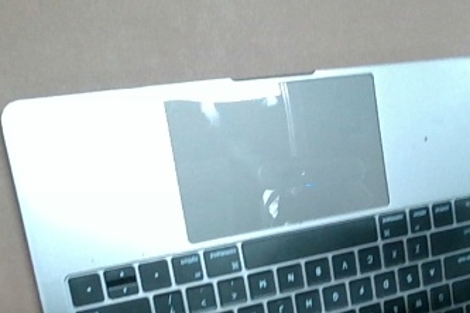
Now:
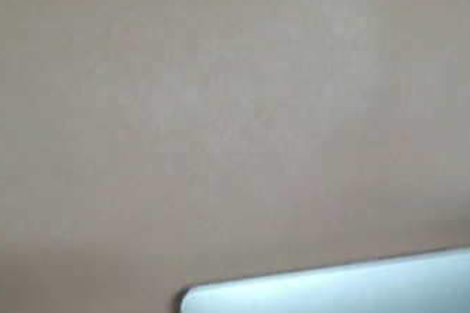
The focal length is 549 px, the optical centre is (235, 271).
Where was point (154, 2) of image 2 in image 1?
out of view
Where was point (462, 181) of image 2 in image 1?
out of view
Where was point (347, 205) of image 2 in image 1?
[193, 20]
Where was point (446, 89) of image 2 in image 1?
out of view
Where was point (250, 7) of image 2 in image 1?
out of view
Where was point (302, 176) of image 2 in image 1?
out of view
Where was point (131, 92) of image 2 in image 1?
out of view
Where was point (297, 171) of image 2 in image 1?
out of view
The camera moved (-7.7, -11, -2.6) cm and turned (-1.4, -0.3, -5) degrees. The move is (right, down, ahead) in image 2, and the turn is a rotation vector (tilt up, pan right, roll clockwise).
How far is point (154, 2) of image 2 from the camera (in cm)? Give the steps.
Match in image 1: out of view, so can't triangulate
Depth ≈ 27.9 cm
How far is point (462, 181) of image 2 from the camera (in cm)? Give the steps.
Match in image 1: out of view, so can't triangulate
Depth ≈ 35.2 cm
